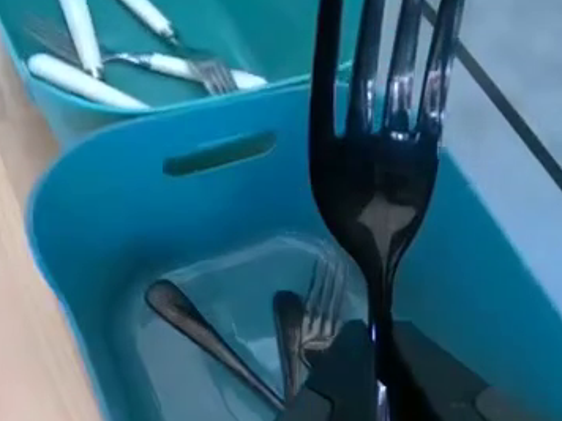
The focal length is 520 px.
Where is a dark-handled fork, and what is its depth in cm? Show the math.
Pixel: (374, 166)
Opposite edges: (310, 161), (435, 181)
Size in pixels = √((435 − 310)² + (181 − 161)²) = 127 px
True size ≈ 2.5 cm
Depth = focal length × true size / size in pixels = 520 × 2.5 / 127 = 10.2 cm
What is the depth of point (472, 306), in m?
0.266
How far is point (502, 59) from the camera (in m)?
1.880
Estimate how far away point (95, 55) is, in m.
0.345
